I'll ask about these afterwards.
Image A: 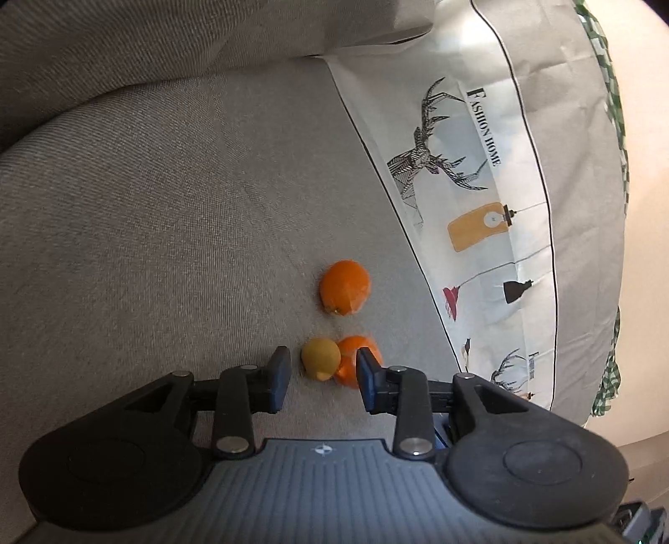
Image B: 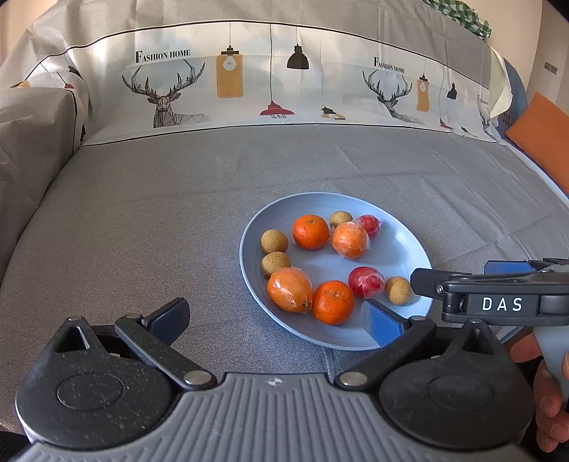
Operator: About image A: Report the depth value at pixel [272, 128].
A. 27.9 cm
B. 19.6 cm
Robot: B.
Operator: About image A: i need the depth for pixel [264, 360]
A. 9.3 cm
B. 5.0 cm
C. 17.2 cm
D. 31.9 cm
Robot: C.
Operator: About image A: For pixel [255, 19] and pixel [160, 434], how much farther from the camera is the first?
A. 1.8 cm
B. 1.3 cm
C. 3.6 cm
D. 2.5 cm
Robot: C.
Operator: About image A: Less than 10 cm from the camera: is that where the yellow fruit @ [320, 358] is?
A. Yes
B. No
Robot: B.
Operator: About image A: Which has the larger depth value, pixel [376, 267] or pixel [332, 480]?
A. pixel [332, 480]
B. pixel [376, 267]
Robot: B.
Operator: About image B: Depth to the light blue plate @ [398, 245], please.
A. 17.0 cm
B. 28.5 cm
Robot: B.
